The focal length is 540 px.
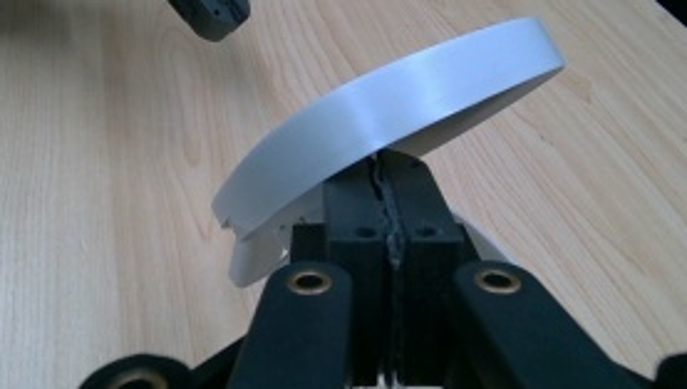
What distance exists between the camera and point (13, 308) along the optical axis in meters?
0.225

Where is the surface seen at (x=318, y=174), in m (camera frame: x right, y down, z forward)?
(-0.004, -0.004, 0.093)

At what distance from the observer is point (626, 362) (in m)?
0.272

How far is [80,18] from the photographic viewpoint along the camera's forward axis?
0.340m

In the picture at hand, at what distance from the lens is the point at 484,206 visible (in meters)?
0.314

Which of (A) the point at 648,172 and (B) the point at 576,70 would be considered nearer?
(A) the point at 648,172

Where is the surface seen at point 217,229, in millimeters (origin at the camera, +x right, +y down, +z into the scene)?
(-63, 17, 268)

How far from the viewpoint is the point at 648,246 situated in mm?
322

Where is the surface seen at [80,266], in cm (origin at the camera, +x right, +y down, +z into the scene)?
(-11.9, 3.2, 24.1)

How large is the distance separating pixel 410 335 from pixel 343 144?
3.2 centimetres

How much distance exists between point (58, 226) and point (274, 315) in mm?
225

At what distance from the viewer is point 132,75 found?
0.320 metres

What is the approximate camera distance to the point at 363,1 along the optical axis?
0.420 metres

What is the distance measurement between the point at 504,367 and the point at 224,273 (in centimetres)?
21.0

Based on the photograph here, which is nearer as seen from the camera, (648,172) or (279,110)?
(279,110)

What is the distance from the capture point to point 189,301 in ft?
0.797

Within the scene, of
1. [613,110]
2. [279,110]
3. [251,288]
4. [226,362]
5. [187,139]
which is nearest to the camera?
[226,362]

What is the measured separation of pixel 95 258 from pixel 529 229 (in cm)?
22.8

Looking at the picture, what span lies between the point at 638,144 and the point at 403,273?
0.363 m

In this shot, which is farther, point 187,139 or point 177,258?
point 187,139

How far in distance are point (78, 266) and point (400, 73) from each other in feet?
0.677

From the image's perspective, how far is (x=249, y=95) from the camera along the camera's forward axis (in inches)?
12.98

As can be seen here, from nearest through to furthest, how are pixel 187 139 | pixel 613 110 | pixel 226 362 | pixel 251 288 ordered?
pixel 226 362 → pixel 251 288 → pixel 187 139 → pixel 613 110
